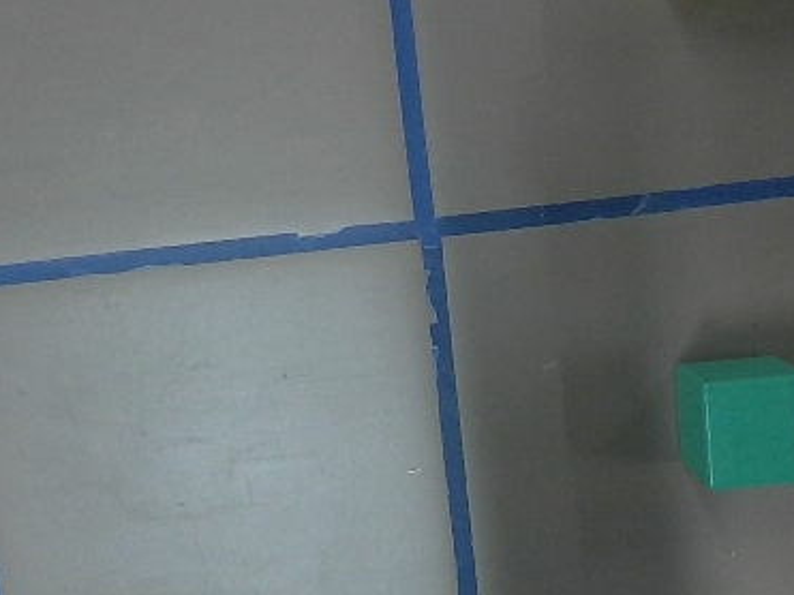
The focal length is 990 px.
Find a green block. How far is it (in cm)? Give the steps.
Location: (747, 424)
Edge pixels: (742, 357), (753, 487)
Span in pixels = √((753 − 742)² + (487 − 357)²) = 130 px
Actual span ≈ 6.2 cm
Distance from the camera = focal length × actual span / span in pixels = 990 × 6.2 / 130 = 47.2 cm
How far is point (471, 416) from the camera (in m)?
0.491
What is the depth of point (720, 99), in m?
0.470
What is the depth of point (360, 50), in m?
0.468
